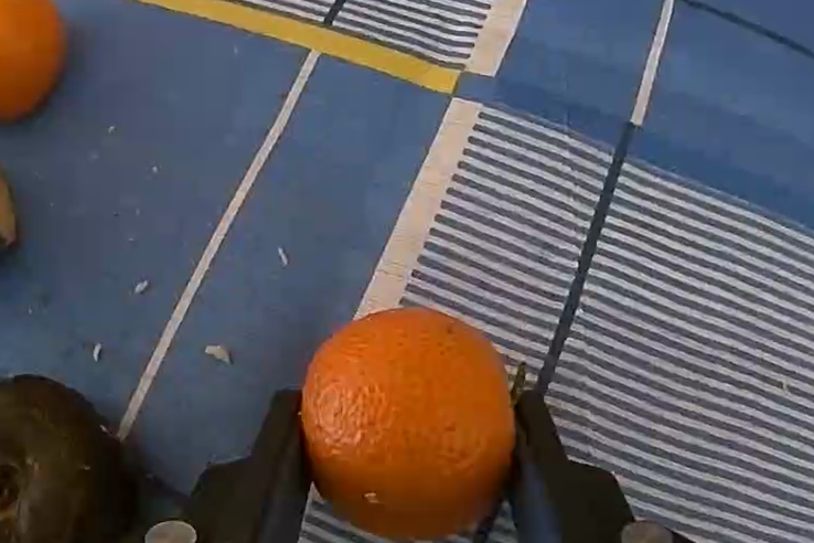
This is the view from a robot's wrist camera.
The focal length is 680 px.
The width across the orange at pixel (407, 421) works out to three centimetres.
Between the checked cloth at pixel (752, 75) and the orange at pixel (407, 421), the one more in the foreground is the orange.
